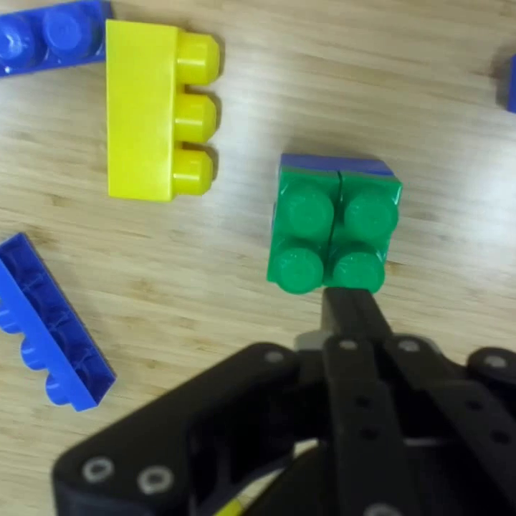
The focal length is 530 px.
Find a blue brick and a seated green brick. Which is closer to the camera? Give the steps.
Blue brick: at (6, 273), depth ~ 32.9 cm
Seated green brick: at (308, 187), depth ~ 25.9 cm
Depths: 25.9 < 32.9
Closer: seated green brick
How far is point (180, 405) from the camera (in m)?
0.102
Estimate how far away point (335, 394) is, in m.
0.101
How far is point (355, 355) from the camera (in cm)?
12.3
